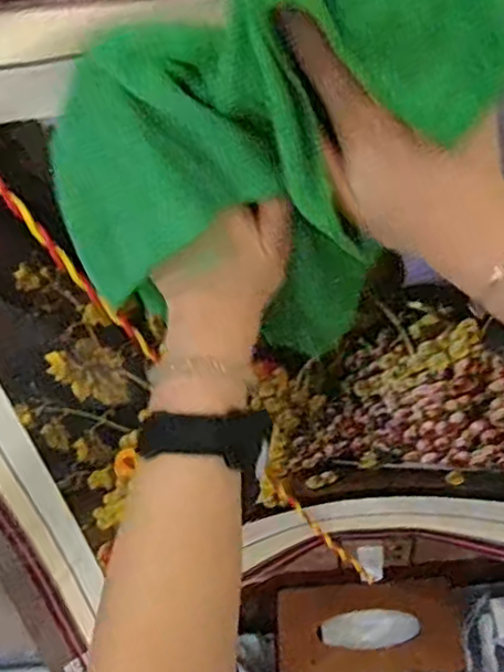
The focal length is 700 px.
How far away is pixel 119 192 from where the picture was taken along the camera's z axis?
0.392 m

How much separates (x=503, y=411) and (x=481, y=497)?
0.451 feet

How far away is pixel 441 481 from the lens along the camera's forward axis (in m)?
0.658

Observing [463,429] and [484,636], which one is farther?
[484,636]

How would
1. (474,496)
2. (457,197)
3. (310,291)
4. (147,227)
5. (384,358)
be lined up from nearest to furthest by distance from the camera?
(457,197), (147,227), (310,291), (384,358), (474,496)

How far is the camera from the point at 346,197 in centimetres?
37.4

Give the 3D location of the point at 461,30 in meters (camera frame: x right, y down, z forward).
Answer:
(0.093, -0.133, 0.322)

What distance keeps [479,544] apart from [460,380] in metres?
0.242

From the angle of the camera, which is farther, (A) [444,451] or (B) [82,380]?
(A) [444,451]

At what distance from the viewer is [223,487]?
15.82 inches

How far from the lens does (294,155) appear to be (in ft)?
1.172

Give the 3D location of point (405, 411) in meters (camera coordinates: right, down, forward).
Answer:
(0.130, 0.065, 0.585)

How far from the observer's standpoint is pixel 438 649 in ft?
3.010

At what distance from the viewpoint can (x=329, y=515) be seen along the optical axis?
704 mm

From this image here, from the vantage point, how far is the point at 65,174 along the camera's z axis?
391 millimetres

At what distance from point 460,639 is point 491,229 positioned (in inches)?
29.67

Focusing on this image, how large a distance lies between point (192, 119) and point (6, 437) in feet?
0.923

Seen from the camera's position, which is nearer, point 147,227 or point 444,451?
point 147,227

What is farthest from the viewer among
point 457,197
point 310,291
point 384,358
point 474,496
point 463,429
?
point 474,496

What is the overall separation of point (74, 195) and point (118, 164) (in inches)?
1.33

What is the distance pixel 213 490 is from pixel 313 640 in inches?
25.15

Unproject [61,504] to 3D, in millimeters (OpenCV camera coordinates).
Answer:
(-157, 140, 578)

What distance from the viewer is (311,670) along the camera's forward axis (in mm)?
912
